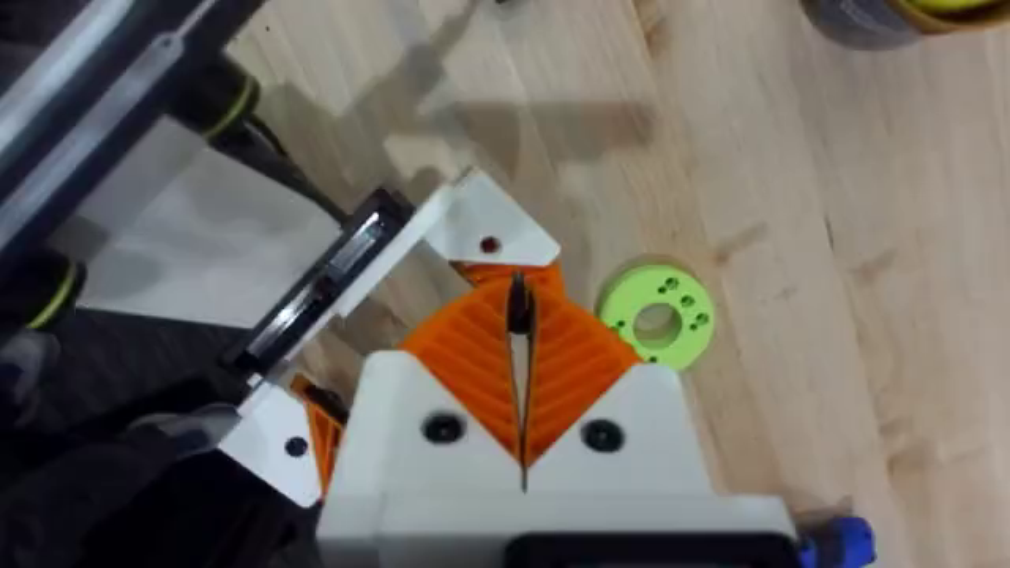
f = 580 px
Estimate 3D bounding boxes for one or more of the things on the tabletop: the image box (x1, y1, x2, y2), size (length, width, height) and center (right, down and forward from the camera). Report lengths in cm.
1. lime green plastic ring: [597, 263, 715, 371]; [9.3, 7.1, 2.0]; [12.1, 2.1, 45.3] cm

